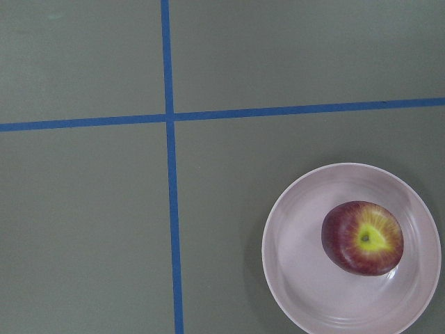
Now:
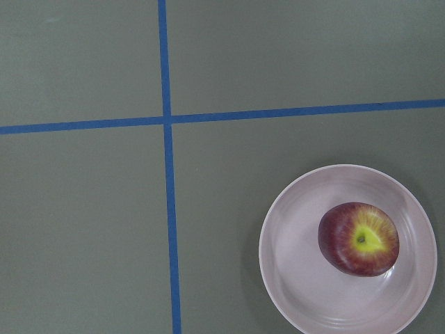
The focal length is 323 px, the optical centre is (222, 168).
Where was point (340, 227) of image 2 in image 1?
[344, 226]
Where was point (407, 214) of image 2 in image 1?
[411, 213]
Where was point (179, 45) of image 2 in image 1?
[181, 42]
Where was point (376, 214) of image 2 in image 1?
[380, 213]
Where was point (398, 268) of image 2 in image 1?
[401, 268]
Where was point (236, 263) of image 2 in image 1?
[238, 262]
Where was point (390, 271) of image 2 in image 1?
[394, 270]
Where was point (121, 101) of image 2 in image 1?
[123, 98]
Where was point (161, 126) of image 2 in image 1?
[164, 123]
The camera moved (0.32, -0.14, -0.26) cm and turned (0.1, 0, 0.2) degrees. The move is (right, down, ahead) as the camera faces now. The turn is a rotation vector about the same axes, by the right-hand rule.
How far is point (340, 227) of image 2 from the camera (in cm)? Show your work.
In image 1: (344, 226)
Lens distortion: small
Without the rotation = (344, 226) rotated by (-0.1, 0, -0.2) degrees = (344, 226)
Parallax in x = 344 - 340 = 4 px, too small to triangulate
Depth by eye: about 32.4 cm
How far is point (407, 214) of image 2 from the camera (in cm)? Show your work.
In image 1: (411, 213)
Lens distortion: small
Without the rotation = (411, 213) rotated by (-0.1, 0, -0.2) degrees = (411, 213)
Parallax in x = 411 - 407 = 4 px, too small to triangulate
Depth by eye: about 37.6 cm
